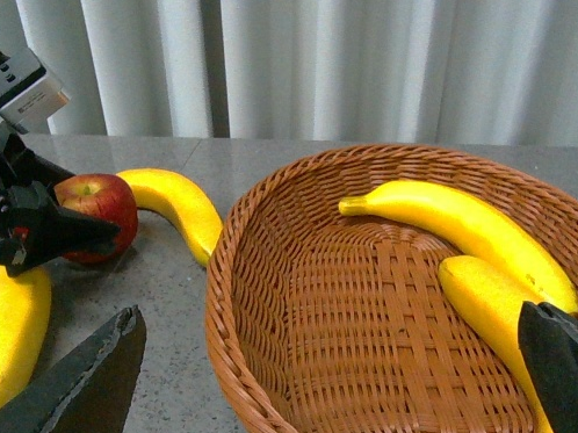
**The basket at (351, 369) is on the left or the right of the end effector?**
right

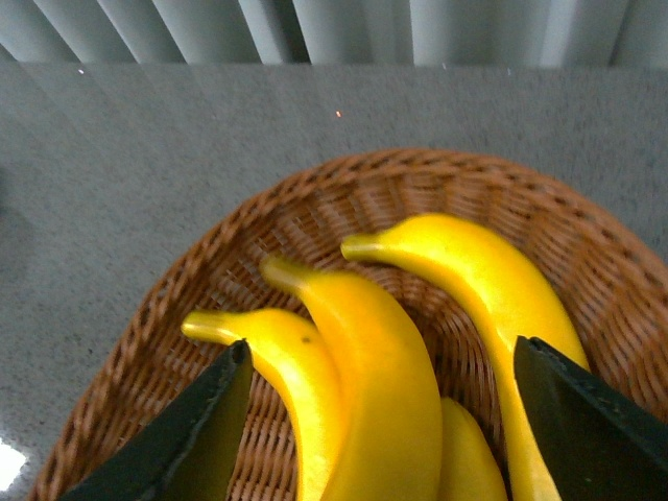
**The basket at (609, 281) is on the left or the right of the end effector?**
right

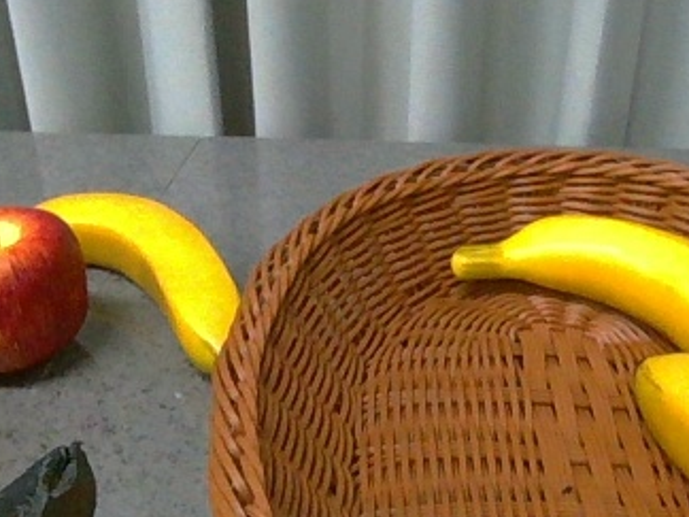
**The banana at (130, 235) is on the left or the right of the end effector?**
left

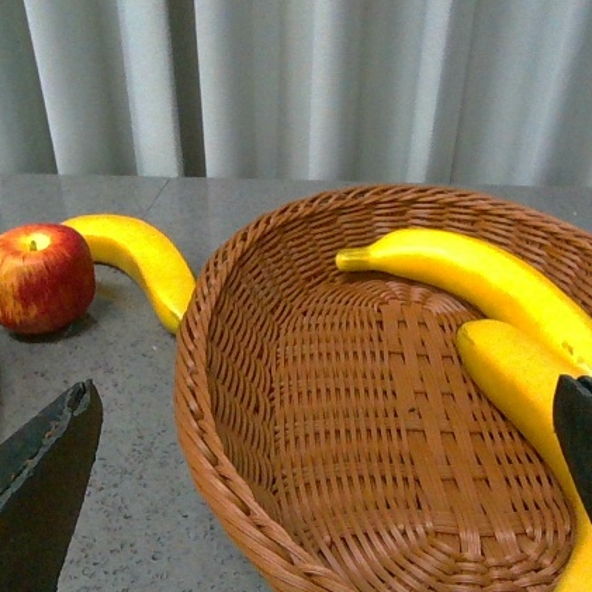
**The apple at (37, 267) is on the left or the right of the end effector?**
left

